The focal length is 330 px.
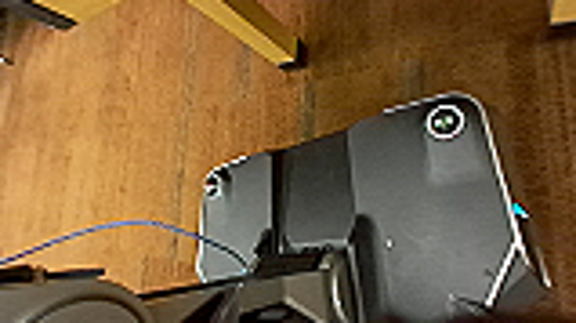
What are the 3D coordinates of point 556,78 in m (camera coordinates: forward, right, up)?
(0.659, 0.548, 0.171)

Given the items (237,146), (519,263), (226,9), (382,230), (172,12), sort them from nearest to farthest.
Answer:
(519,263), (382,230), (226,9), (237,146), (172,12)

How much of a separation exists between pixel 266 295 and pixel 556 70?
28.66 inches

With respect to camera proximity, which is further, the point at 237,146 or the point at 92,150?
the point at 92,150

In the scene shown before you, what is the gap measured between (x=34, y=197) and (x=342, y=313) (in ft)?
8.61

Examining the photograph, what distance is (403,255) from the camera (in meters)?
0.50

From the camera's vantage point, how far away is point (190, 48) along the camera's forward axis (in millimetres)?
1440

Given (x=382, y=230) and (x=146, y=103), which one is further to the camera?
(x=146, y=103)

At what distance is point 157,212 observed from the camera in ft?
4.63

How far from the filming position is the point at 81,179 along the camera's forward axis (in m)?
1.91

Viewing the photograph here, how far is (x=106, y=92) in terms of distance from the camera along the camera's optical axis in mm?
1871

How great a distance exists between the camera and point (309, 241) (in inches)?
25.06

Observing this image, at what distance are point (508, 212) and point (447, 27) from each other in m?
0.56

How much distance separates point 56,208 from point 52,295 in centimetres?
229.3

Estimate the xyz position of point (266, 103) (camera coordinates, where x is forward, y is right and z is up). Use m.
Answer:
(1.117, -0.074, 0.198)

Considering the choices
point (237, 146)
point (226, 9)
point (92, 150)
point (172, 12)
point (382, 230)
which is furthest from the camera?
point (92, 150)

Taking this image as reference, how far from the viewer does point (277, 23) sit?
903 mm

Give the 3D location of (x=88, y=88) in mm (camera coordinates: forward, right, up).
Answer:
(2019, -1220, 445)

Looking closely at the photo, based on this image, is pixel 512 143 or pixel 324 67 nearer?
pixel 512 143

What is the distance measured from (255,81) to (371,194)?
0.75 m

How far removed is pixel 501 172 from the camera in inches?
17.62

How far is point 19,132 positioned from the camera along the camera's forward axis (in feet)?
8.87

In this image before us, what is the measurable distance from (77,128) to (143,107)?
0.74 m
